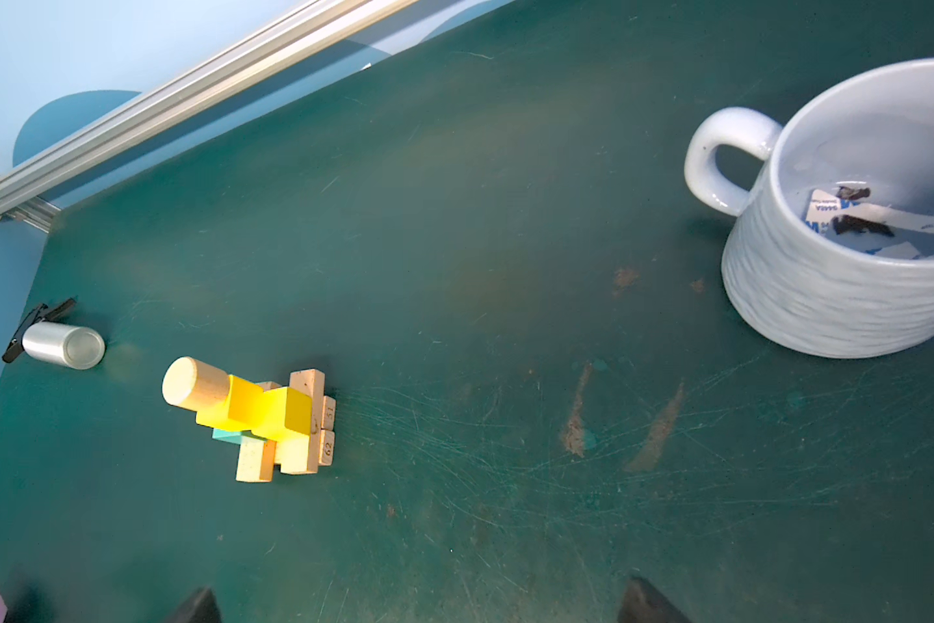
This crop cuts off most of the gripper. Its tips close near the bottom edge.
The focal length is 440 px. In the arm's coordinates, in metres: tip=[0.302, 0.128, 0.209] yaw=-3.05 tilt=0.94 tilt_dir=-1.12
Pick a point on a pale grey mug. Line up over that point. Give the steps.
Pale grey mug: pixel (860, 270)
Going straight down, the gripper lands at: (550, 569)
Offset right in the image ≈ 0.146 m
Offset up in the image ≈ 0.105 m
Image right, in the arm's axes = (cos(yaw), sin(yaw)) = (cos(-3.05), sin(-3.05)) = (-0.996, -0.091)
Image up, in the arm's axes = (-sin(yaw), cos(yaw)) = (0.091, -0.996)
Move = offset right × image right + offset up × image up = 0.146 × (-0.996, -0.091) + 0.105 × (0.091, -0.996) = (-0.136, -0.118) m
Goal = tip + move = (0.302, 0.128) + (-0.136, -0.118) = (0.166, 0.010) m
Length of the move = √((-0.136)² + (-0.118)²) = 0.180 m
Lined up before the move (within 0.02 m)? 0.180 ≥ 0.02, so no
